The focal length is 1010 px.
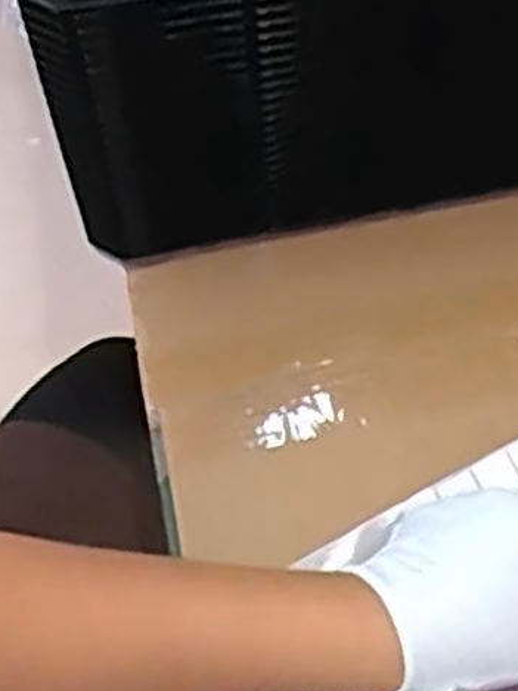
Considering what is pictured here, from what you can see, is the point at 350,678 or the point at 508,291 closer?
the point at 350,678

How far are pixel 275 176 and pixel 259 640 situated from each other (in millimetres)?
257

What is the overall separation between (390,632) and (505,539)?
66mm

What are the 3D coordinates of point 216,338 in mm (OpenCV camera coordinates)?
(-23, -4, 571)

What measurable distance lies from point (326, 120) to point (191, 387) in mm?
161

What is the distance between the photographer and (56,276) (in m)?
1.499

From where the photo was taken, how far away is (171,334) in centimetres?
57.7

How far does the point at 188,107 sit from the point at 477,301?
202 mm

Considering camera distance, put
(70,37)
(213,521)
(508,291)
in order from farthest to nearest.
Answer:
(508,291) > (213,521) > (70,37)

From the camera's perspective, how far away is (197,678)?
0.411 meters

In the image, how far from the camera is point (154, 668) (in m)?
0.404

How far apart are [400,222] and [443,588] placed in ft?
0.817

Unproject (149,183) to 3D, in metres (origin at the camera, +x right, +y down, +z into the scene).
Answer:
(-0.059, -0.087, 0.549)

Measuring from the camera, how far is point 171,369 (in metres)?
0.567

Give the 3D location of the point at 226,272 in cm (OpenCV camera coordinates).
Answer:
(-1.9, -4.3, 59.2)

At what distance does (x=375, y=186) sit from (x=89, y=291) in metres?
0.954

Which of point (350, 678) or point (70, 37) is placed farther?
point (70, 37)

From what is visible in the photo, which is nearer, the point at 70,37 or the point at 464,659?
the point at 464,659

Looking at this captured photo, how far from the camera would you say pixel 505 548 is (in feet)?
1.421

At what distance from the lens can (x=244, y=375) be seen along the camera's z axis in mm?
562

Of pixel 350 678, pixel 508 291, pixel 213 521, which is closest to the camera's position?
pixel 350 678

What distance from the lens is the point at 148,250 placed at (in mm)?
591

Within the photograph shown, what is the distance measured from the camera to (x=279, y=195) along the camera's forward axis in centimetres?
57.3
